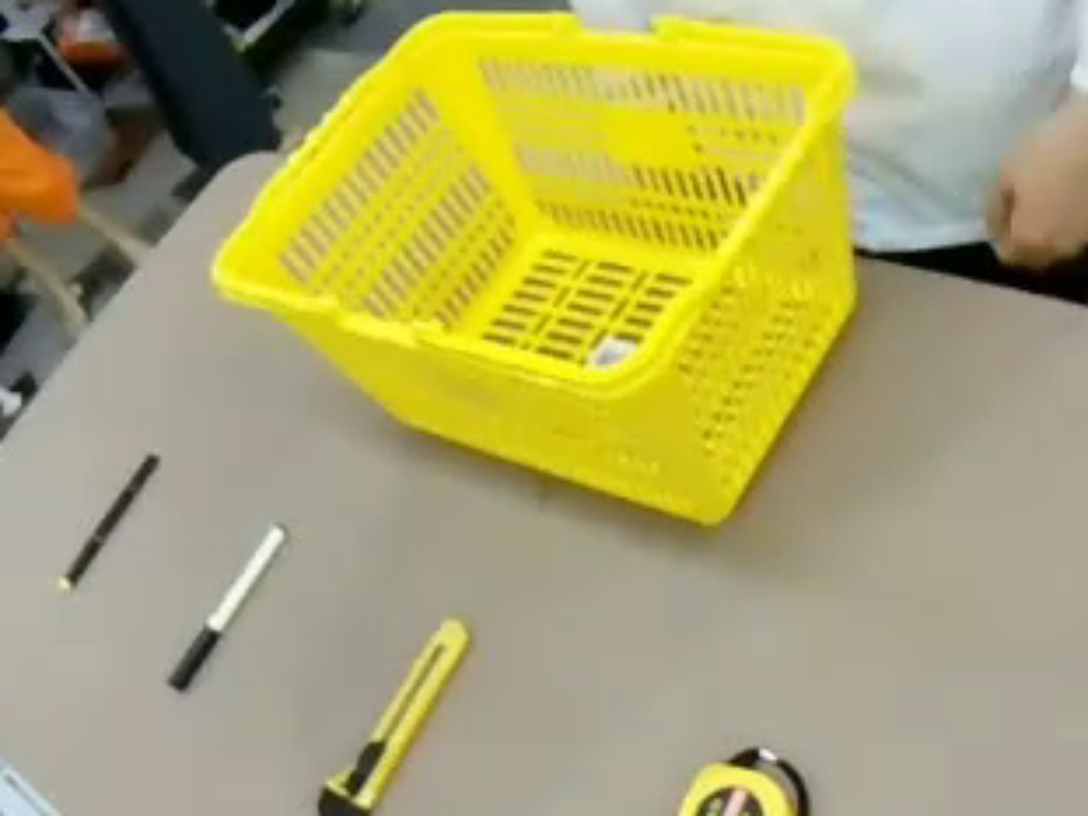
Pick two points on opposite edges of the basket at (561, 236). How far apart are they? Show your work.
Actual span ≈ 27.4 cm
Edge pixels: (479, 447), (616, 35)
Apparent span = √((616 - 479)² + (447 - 35)²) = 434 px
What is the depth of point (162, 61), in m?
2.414
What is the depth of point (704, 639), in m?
0.719
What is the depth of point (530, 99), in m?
0.836
